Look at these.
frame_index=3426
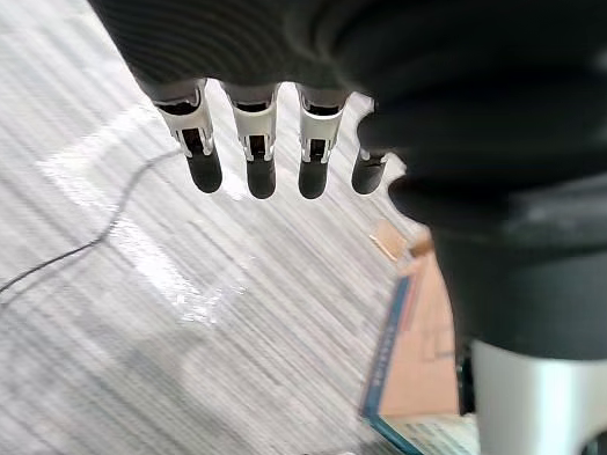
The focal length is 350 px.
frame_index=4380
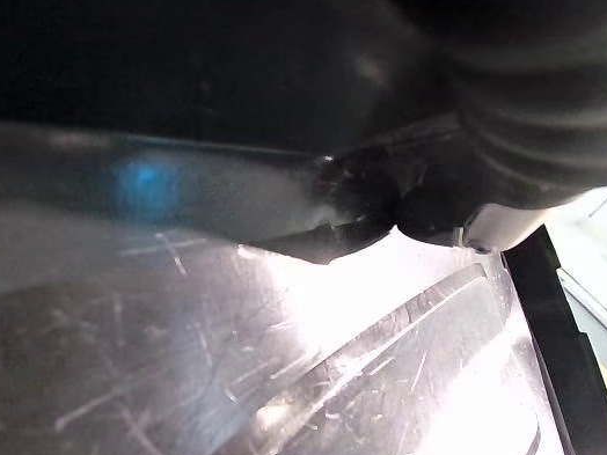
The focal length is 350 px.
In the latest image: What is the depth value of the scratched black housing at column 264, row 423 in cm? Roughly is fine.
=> approximately 7cm
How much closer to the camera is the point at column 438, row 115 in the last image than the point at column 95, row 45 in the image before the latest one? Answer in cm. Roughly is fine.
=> 68cm
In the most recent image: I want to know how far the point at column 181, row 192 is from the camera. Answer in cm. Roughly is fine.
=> approximately 7cm
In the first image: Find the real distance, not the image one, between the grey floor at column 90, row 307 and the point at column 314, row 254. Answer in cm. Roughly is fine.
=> approximately 48cm
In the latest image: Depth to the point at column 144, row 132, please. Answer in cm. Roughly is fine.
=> approximately 7cm
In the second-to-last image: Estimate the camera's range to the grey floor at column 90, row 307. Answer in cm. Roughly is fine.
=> approximately 54cm
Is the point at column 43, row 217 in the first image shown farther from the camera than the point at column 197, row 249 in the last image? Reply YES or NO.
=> YES
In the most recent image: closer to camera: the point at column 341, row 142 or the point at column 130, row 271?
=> the point at column 130, row 271
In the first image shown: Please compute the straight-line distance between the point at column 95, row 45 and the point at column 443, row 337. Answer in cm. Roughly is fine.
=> approximately 95cm
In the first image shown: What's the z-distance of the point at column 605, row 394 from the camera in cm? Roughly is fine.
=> approximately 6cm
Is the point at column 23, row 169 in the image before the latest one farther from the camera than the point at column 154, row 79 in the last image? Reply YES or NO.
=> YES
